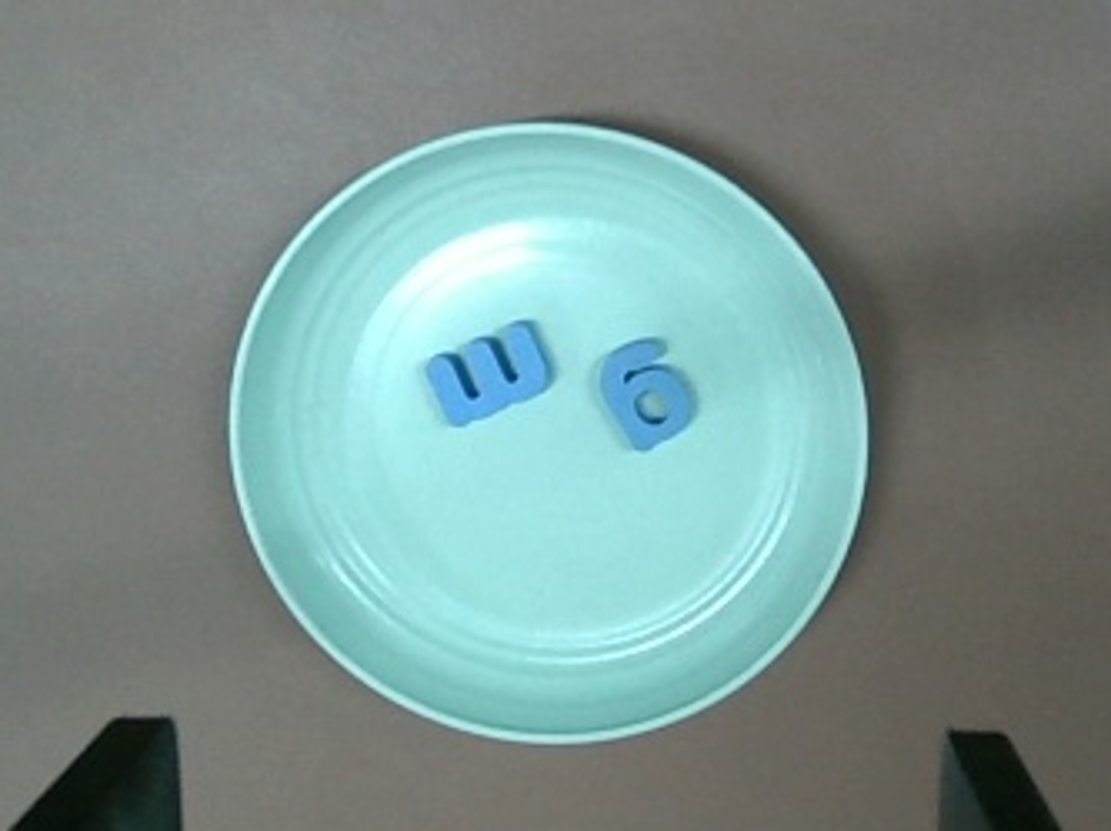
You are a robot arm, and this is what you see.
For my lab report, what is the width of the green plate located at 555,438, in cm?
19.9 cm
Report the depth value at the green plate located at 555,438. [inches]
16.6 in
